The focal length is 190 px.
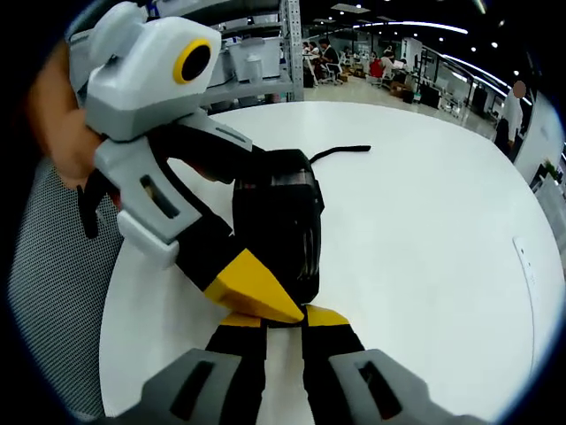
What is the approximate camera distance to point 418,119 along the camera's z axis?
363mm

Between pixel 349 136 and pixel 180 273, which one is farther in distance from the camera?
pixel 349 136

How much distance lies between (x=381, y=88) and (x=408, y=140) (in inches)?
185.73

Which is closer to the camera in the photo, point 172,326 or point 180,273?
point 172,326

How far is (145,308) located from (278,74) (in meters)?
1.141

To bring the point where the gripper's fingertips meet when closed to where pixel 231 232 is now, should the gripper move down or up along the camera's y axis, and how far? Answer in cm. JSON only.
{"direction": "up", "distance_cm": 5.6}

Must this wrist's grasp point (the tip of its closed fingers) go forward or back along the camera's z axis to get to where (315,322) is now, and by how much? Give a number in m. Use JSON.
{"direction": "back", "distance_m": 0.043}

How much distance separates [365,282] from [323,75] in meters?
4.181

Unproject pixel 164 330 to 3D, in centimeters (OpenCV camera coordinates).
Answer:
(-10.1, 9.3, 11.1)

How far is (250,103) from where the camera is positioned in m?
1.176

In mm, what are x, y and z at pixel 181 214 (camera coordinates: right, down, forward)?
(-43, -2, 70)

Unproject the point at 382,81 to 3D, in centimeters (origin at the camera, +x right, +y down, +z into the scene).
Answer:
(228.3, -325.9, 305.2)

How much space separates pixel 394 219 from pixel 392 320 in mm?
101

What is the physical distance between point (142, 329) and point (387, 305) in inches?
8.24

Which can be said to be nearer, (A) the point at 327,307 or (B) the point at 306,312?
(B) the point at 306,312

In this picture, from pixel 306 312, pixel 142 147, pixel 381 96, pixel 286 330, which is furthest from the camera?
pixel 381 96

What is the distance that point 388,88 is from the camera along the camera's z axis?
3125mm

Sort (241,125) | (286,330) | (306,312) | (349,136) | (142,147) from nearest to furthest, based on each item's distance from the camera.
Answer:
(142,147) < (306,312) < (286,330) < (349,136) < (241,125)

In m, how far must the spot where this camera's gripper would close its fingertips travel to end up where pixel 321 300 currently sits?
0.023

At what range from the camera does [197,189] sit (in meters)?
0.215

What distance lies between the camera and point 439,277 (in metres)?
0.122

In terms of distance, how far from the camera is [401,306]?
0.115m

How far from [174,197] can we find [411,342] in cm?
17.9

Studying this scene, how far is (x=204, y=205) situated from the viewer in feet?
0.263

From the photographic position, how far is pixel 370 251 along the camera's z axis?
14.8cm

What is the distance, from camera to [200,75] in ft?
0.256

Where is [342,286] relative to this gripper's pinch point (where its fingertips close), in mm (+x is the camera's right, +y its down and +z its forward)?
(40, -11, 7)
